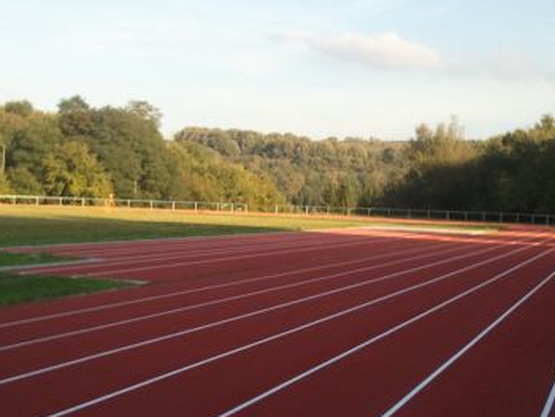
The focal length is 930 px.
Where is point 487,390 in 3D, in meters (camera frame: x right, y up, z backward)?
(2.19, -1.90, -9.63)

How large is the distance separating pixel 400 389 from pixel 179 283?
1134cm

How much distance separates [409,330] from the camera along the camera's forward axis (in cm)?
1387

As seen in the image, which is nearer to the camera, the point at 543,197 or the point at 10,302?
the point at 10,302

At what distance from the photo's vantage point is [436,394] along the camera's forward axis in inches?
369

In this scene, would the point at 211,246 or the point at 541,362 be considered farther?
the point at 211,246

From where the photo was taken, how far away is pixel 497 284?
71.8 ft

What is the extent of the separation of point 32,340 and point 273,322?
387 cm

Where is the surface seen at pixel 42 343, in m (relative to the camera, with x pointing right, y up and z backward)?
(-3.03, -1.73, -11.81)

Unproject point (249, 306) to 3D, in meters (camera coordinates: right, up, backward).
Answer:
(-0.49, -1.74, -16.30)

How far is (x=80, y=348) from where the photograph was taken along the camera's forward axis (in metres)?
11.5

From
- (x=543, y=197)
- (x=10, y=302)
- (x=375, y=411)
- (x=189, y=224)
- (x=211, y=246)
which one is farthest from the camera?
(x=543, y=197)

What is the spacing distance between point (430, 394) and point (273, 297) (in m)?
8.69

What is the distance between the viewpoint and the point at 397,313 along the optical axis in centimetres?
1595

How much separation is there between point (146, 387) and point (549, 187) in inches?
2787

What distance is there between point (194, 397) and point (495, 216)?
2844 inches

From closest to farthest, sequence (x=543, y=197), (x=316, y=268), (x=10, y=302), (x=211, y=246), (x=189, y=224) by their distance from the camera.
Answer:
(x=10, y=302) < (x=316, y=268) < (x=211, y=246) < (x=189, y=224) < (x=543, y=197)

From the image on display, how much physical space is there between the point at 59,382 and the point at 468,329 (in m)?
7.15

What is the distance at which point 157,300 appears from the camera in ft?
55.4

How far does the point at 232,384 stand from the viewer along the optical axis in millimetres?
9510

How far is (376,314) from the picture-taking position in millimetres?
15644

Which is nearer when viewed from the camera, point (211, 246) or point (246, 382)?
point (246, 382)

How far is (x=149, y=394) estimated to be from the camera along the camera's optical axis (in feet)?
29.3
